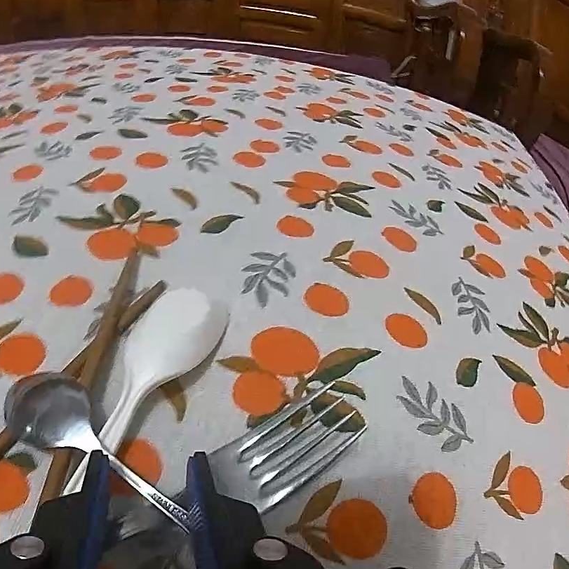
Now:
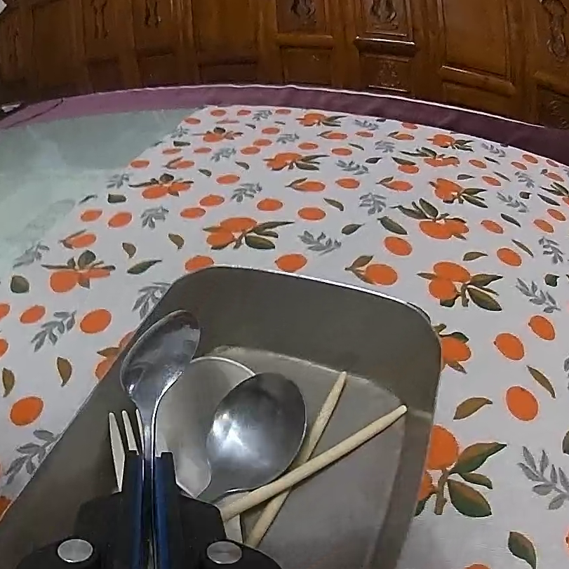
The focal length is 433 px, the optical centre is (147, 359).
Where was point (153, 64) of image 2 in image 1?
out of view
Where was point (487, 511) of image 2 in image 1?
out of view
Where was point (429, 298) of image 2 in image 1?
out of view
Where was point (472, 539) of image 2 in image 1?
out of view
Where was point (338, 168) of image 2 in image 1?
out of view
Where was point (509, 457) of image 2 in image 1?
out of view
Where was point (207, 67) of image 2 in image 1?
[20, 27]
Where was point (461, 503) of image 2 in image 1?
out of view
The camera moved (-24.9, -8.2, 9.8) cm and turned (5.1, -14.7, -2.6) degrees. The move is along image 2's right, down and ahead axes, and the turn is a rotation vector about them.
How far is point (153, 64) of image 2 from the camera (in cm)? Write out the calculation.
In image 1: out of view, so can't triangulate
Depth by eye ≈ 115.5 cm
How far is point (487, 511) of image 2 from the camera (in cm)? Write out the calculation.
In image 1: out of view, so can't triangulate
Depth by eye ≈ 13.6 cm
